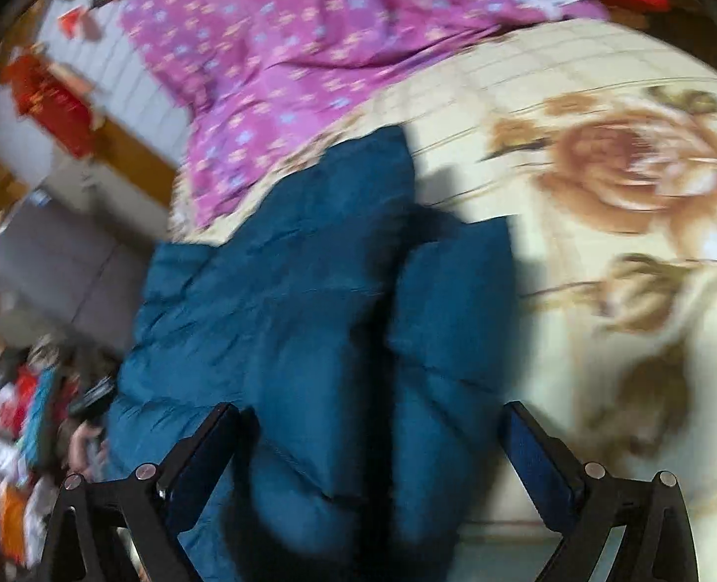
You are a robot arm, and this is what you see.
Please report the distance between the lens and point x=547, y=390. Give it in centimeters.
Its depth is about 9.8 centimeters.
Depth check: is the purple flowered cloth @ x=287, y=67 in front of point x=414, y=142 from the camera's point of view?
No.
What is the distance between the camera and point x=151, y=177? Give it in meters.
Point x=151, y=177 sits about 1.259 meters away.
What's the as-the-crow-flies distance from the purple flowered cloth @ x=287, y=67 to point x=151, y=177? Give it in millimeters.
1030 millimeters or so.
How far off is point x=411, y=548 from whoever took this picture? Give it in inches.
The depth is 2.8 inches.
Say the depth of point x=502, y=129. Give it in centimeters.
That's 20.9 centimeters.
